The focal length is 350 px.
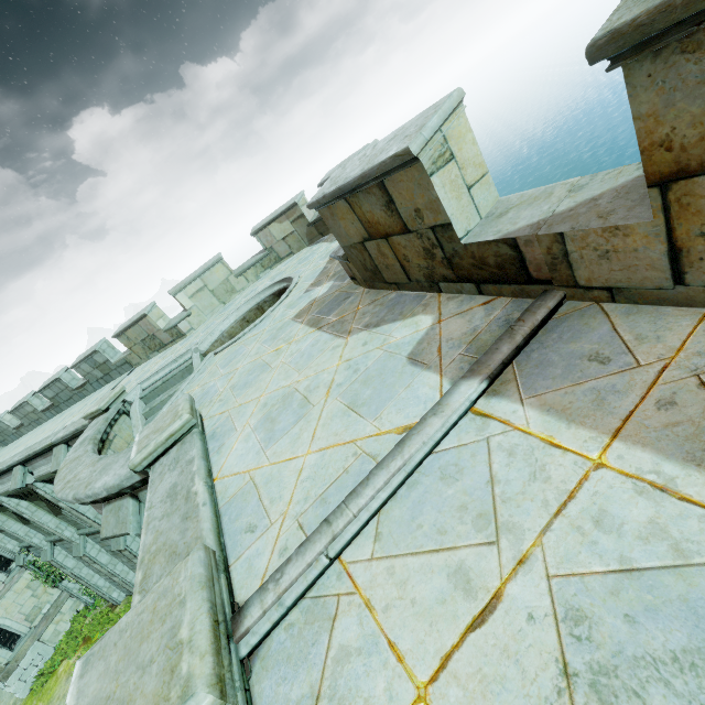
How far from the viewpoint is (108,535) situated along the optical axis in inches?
208

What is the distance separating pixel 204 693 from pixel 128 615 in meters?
0.99

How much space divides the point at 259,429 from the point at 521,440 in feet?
9.09

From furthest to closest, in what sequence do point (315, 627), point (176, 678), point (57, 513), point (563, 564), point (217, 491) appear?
point (57, 513) → point (217, 491) → point (315, 627) → point (176, 678) → point (563, 564)

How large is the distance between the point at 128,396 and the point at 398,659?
10775mm

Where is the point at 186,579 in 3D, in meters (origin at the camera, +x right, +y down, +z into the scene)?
(-0.96, 1.32, 2.05)

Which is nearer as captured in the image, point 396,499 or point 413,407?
point 396,499

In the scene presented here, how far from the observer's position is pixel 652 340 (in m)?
1.96

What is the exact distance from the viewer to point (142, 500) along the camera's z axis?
17.5 ft

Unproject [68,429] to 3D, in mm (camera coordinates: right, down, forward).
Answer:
(-8726, 2355, 10844)

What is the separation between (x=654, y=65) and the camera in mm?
1424

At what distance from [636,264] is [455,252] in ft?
4.62

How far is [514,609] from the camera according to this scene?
1.41 meters

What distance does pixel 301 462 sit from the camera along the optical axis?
9.76ft

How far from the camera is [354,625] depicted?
5.63ft

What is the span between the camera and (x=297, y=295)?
300 inches

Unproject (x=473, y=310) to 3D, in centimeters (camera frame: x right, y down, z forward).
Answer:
(111, -39, 324)

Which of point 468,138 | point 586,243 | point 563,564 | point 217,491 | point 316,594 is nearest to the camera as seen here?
point 563,564

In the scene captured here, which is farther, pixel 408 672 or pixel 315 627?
pixel 315 627

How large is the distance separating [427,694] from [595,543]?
34.8 inches

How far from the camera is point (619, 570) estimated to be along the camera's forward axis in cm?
132

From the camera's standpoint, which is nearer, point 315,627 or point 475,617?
point 475,617

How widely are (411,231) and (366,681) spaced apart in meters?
3.30
